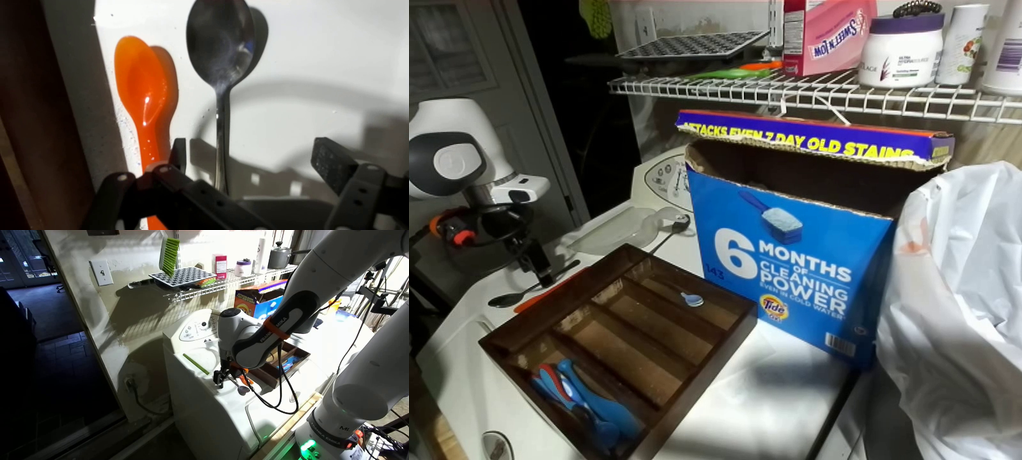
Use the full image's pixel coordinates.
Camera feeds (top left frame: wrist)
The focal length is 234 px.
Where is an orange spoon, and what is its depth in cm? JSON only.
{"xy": [137, 80], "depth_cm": 15.0}
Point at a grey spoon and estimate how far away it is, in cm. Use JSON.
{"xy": [220, 42], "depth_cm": 14.0}
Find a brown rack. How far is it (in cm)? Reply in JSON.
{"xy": [47, 128], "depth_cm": 14.5}
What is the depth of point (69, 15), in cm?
14.8
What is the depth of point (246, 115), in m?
0.160
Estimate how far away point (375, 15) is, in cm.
13.3
